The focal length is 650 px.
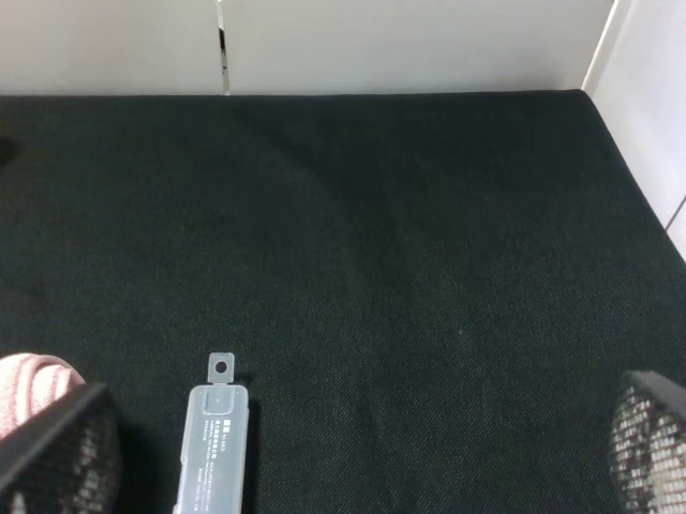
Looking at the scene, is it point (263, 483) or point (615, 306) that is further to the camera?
point (615, 306)

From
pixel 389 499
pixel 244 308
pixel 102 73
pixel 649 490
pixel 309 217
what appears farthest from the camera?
pixel 102 73

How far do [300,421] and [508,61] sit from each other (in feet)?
1.476

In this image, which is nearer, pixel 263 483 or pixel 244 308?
pixel 263 483

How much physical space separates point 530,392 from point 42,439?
1.278 feet

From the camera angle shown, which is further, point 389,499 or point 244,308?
point 244,308

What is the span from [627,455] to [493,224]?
43.0cm

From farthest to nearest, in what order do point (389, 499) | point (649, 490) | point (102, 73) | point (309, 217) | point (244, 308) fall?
point (102, 73) → point (309, 217) → point (244, 308) → point (389, 499) → point (649, 490)

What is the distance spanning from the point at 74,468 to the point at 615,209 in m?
0.549

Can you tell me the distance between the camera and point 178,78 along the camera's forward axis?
25.58 inches

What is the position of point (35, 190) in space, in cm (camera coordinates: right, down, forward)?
(-25.2, -5.6, 53.6)

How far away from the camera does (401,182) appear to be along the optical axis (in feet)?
1.891

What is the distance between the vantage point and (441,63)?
26.40 inches

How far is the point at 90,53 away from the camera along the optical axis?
0.622 metres

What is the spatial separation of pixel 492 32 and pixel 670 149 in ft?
0.670

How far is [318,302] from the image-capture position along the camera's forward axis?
1.567 feet

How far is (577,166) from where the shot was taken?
23.91 inches

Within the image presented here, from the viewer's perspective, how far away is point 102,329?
1.472ft

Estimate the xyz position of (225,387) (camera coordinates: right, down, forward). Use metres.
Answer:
(-0.075, 0.081, 0.410)

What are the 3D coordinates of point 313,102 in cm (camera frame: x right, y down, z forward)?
(-3.2, -15.5, 64.9)

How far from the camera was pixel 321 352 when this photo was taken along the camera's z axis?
17.65 inches

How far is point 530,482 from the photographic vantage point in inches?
15.59

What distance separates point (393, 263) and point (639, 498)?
1.281 feet
